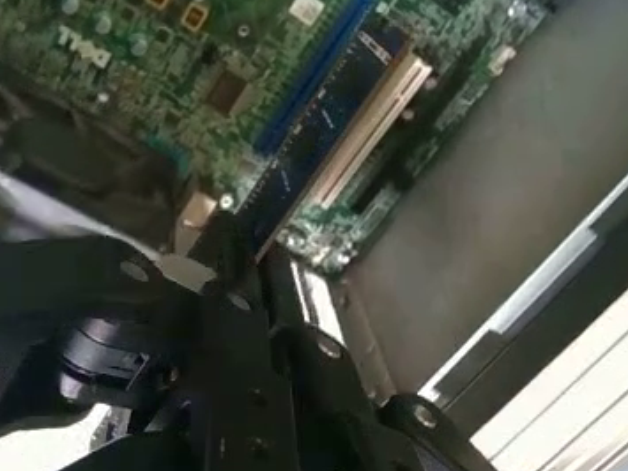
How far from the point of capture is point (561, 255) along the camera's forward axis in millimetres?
238

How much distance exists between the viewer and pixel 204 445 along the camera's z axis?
7.7 cm

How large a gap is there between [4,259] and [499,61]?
312mm

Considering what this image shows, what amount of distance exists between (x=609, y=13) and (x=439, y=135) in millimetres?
93

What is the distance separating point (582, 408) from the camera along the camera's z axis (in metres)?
0.502

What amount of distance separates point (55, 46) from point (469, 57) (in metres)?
0.201

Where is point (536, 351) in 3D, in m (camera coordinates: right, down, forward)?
(0.076, 0.040, 0.251)

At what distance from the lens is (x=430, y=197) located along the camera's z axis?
1.218 ft

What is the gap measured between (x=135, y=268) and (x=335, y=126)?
5.6cm

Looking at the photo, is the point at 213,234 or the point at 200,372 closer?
the point at 200,372

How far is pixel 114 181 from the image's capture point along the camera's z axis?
0.259 meters

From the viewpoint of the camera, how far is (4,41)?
0.319 m

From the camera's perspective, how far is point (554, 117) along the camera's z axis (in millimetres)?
319

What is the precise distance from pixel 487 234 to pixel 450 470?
222 mm

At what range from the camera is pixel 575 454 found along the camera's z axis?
0.524 meters

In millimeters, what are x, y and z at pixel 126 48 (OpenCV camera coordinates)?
(-90, -89, 331)

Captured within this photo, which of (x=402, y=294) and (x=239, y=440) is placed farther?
(x=402, y=294)

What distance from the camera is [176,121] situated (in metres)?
0.351

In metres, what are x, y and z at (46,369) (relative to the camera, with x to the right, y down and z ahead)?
(-0.040, 0.020, 0.099)

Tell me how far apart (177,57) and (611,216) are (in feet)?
0.677

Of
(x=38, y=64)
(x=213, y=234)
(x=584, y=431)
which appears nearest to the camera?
(x=213, y=234)

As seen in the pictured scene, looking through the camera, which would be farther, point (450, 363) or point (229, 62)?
point (229, 62)

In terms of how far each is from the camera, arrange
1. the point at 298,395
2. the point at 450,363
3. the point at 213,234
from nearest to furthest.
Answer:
the point at 298,395 < the point at 213,234 < the point at 450,363
